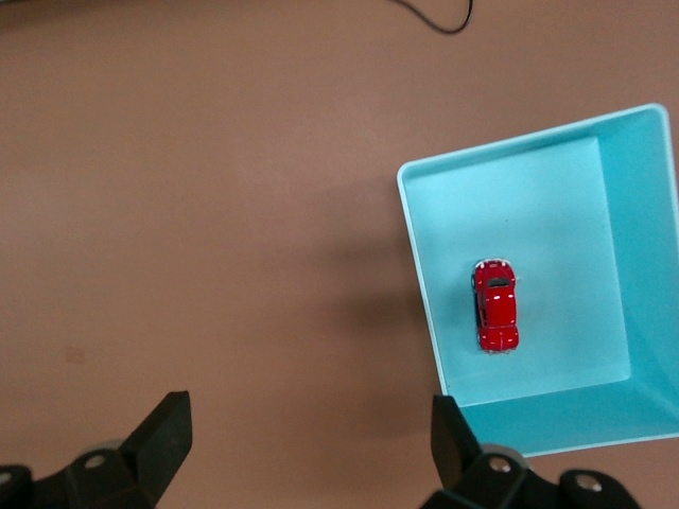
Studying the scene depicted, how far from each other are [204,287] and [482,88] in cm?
41.4

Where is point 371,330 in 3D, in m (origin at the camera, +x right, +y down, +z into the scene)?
(0.037, 0.093, 0.517)

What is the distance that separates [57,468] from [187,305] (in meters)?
0.331

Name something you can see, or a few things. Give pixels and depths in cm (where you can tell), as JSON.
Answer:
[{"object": "blue box", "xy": [422, 274]}, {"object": "red beetle toy", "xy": [494, 305], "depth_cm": 45.9}]

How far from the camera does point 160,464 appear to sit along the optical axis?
12.4 cm

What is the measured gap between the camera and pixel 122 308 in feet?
1.794

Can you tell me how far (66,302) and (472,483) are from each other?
0.611 m

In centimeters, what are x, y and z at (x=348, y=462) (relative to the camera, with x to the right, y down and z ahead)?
(0.9, 27.8, 54.8)

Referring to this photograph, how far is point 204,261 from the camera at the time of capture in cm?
52.5

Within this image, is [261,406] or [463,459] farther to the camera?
[261,406]

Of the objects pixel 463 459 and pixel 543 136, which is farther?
pixel 543 136

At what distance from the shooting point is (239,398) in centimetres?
55.0

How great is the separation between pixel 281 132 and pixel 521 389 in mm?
434

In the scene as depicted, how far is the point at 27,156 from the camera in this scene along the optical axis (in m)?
0.527

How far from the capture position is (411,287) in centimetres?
50.4

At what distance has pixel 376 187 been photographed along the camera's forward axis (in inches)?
19.27

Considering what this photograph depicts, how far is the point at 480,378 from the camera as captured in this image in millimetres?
514

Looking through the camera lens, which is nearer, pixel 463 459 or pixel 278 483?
pixel 463 459
